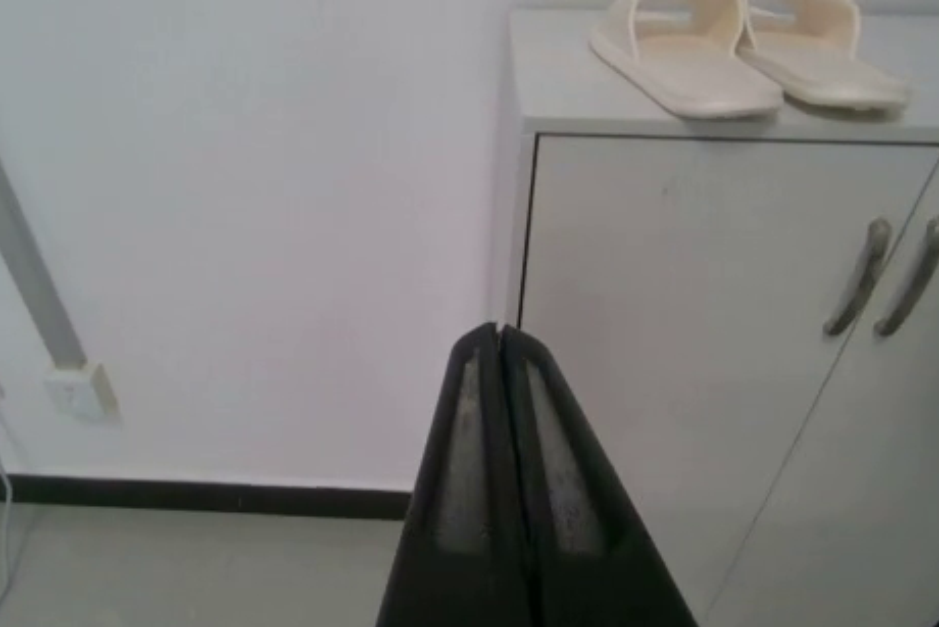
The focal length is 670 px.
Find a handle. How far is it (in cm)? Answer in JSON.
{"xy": [880, 227], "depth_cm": 39.5}
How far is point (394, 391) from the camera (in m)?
0.818
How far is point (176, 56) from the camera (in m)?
0.590
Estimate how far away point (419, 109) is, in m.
0.611
